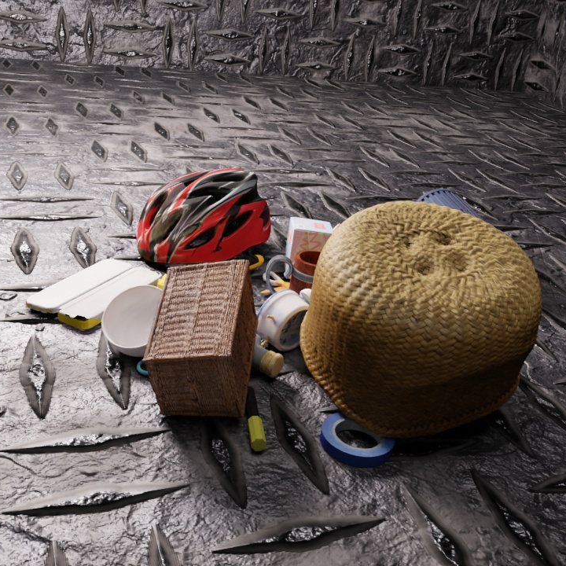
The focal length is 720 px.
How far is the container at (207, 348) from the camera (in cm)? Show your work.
Opposite edges: (203, 263), (203, 417)
Real span ≈ 20.3 cm
Span in pixels = 417 − 263 = 154 px
Distance from the camera = focal length × real span / span in pixels = 720 × 20.3 / 154 = 94.9 cm
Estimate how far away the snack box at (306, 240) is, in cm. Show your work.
Opposite edges: (287, 231), (333, 231)
Real span ≈ 8.4 cm
Span in pixels = 333 − 287 = 46 px
Distance from the camera = focal length × real span / span in pixels = 720 × 8.4 / 46 = 131.5 cm
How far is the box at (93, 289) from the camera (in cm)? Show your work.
Opposite edges: (26, 304), (160, 275)
Real span ≈ 22.4 cm
Span in pixels = √((160 − 26)² + (304 − 275)²) = 137 px
Distance from the camera = focal length × real span / span in pixels = 720 × 22.4 / 137 = 117.7 cm
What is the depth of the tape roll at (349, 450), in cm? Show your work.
Opposite edges: (321, 425), (388, 459)
Real span ≈ 9.6 cm
Span in pixels = √((388 − 321)² + (459 − 425)²) = 75 px
Distance from the camera = focal length × real span / span in pixels = 720 × 9.6 / 75 = 92.2 cm
